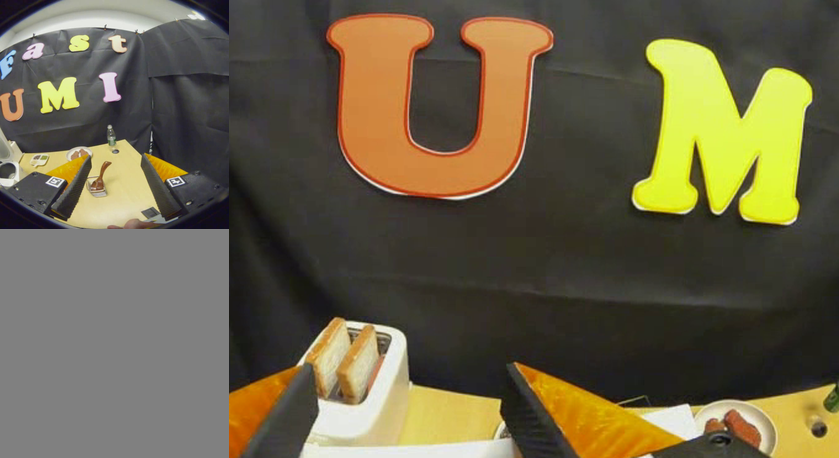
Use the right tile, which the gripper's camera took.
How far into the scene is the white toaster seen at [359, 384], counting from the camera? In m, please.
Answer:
It's roughly 0.344m from the lens.
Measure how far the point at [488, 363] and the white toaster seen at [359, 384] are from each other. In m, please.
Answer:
0.299m or so.
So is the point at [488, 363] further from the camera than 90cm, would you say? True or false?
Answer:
False.
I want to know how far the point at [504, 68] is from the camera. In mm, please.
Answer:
Looks like 488mm.
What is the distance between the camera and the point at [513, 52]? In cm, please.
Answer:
The camera is 48.2cm from the point at [513, 52].
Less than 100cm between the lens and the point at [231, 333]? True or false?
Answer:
True.
